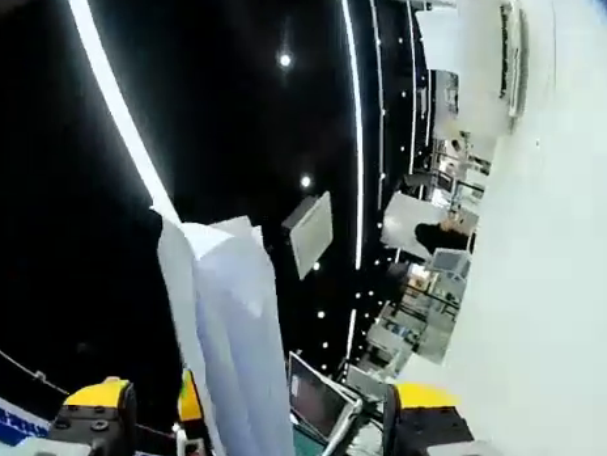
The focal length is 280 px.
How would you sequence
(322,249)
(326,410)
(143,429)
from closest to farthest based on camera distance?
1. (326,410)
2. (143,429)
3. (322,249)

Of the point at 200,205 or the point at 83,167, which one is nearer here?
the point at 83,167

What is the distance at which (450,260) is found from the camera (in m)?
2.663

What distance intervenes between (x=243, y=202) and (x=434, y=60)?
2567 mm

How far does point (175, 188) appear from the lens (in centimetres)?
230.8

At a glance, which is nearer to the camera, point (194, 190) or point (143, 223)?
point (143, 223)

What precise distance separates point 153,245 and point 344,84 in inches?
140.55

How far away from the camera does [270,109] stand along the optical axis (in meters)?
2.928

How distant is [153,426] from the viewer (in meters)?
2.613

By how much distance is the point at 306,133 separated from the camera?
3.522 metres

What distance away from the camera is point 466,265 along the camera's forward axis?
2596mm

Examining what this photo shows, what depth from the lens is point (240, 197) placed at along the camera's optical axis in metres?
2.946

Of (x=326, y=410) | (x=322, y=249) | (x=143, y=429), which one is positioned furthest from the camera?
(x=322, y=249)

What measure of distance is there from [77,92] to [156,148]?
87.8 centimetres

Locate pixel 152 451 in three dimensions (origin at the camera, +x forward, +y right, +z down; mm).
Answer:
(2255, -1835, 2844)

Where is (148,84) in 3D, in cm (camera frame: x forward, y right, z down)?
(181.3, -121.2, -125.4)

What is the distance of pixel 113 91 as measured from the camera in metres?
1.229

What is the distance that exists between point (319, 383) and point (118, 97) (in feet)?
5.912

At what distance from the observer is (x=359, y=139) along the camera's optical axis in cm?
438.3

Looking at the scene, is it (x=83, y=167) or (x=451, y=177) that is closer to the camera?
(x=83, y=167)

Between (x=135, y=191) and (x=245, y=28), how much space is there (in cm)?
204.5

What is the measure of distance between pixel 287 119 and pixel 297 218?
123.0 centimetres

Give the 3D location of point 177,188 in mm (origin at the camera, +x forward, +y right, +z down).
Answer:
(2317, -1133, -390)
